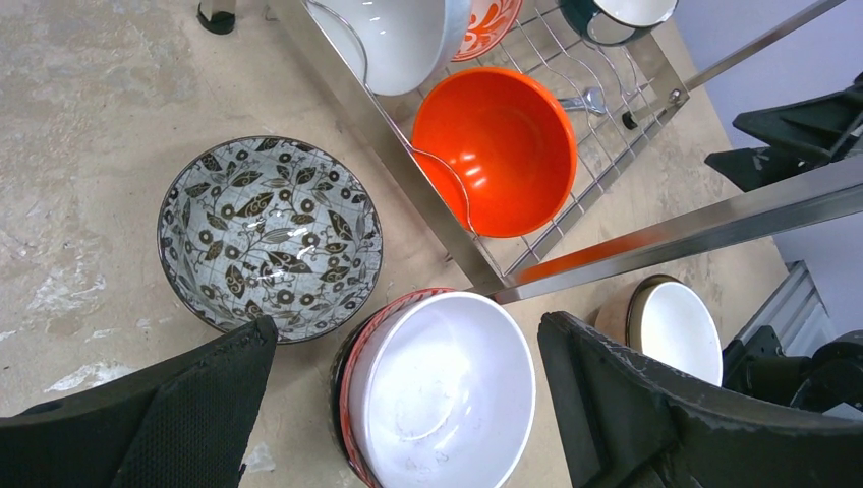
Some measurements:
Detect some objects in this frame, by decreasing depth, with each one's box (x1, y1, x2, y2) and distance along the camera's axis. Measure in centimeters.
- metal dish rack: [269, 0, 863, 303], 56.5 cm
- metal spoon: [558, 87, 608, 116], 51.2 cm
- white bowl: [630, 282, 723, 385], 41.3 cm
- orange bowl: [412, 68, 576, 238], 29.6 cm
- white bowl: [308, 0, 471, 96], 29.0 cm
- patterned ceramic bowl: [158, 137, 383, 344], 28.3 cm
- white bowl: [349, 292, 535, 488], 27.0 cm

